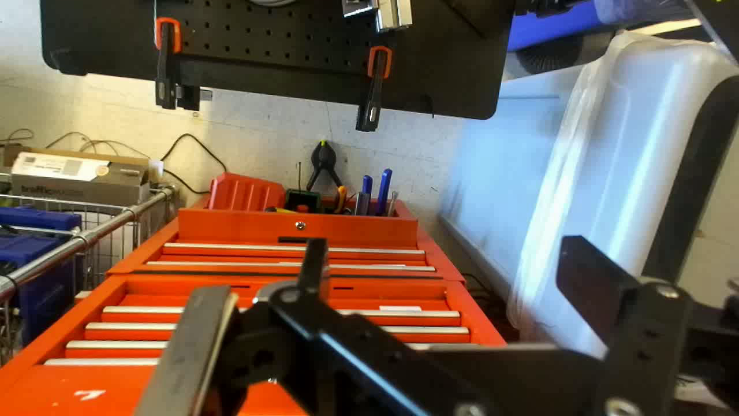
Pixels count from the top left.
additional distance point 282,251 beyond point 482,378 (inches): 31.0
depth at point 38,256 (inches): 27.7
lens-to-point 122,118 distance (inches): 51.0
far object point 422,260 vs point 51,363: point 422,260
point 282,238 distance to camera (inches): 37.2
